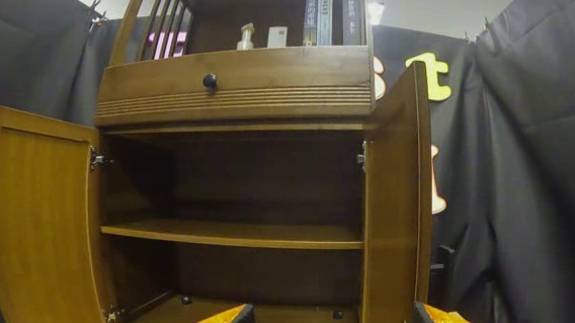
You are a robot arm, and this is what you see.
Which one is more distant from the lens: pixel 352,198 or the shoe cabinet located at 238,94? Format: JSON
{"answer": "pixel 352,198"}

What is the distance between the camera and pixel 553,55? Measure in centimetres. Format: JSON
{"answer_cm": 74.8}

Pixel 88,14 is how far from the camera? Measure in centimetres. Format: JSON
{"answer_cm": 119.4}

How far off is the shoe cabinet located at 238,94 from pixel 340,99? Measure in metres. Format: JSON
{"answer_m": 0.181}

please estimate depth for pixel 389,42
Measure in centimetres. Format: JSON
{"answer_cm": 144.7}

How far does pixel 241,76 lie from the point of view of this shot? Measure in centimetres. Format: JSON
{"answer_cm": 57.4}

